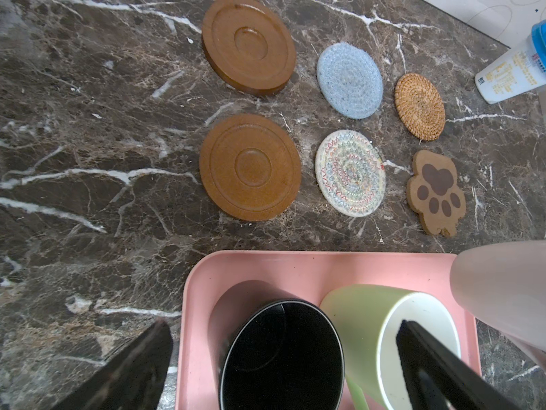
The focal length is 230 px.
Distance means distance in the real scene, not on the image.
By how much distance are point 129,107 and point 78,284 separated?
0.151 m

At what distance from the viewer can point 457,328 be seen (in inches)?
12.11

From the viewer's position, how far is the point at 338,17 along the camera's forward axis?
332 millimetres

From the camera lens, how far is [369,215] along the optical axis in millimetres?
294

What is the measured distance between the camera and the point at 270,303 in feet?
0.453

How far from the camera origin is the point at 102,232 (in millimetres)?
203

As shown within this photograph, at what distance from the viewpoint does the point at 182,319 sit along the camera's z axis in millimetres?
200

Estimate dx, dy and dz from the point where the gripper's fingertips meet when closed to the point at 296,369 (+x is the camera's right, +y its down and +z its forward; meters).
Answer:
(0.015, 0.079, 0.097)

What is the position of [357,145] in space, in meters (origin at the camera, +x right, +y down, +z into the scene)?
(0.112, -0.074, 0.297)

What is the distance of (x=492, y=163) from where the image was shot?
400mm

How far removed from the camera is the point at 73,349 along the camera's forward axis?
185 mm

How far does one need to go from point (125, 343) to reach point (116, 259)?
0.065 metres

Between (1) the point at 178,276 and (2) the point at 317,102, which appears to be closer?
(1) the point at 178,276

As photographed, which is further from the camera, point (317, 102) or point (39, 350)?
point (317, 102)

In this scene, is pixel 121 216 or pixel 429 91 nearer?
pixel 121 216

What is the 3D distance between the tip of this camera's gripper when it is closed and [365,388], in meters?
0.121

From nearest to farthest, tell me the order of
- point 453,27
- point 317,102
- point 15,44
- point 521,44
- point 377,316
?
point 377,316
point 15,44
point 317,102
point 521,44
point 453,27

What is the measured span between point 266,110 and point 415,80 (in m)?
0.269

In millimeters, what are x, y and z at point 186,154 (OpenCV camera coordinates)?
(-85, -47, 234)

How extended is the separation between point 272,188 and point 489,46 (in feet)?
1.933

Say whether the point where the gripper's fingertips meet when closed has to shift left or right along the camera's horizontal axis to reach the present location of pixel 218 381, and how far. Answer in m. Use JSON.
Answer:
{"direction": "left", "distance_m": 0.034}

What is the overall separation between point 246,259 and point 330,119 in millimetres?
198

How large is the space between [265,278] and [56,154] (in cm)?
20.8

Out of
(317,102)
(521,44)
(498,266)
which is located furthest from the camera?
(521,44)

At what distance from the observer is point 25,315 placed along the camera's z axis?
0.591 ft

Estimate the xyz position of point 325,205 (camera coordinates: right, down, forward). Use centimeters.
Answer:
(6.5, 0.1, 27.5)

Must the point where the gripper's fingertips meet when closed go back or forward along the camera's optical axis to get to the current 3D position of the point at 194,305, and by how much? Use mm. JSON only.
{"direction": "forward", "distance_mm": 115}
